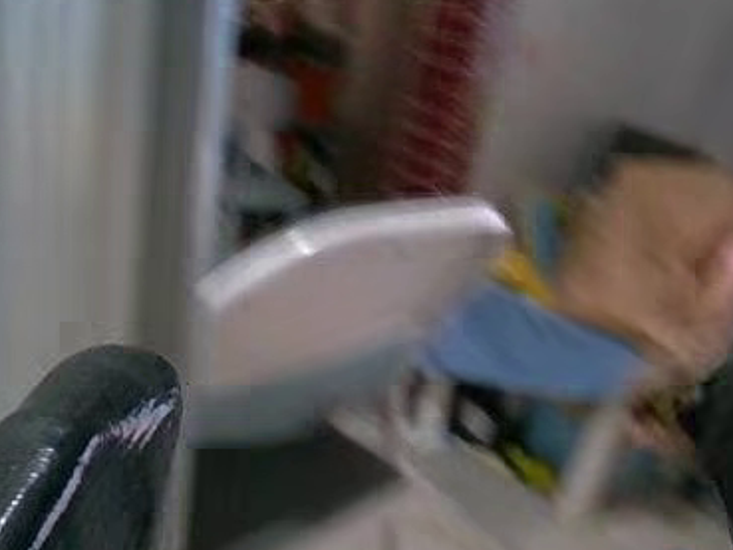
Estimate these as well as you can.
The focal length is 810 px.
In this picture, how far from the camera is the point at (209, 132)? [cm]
approx. 40.6 centimeters
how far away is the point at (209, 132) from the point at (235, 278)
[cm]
approx. 12.3 centimeters
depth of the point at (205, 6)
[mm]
approx. 380 millimeters
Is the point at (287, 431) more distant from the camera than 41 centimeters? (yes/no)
yes
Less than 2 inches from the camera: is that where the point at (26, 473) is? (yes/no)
no
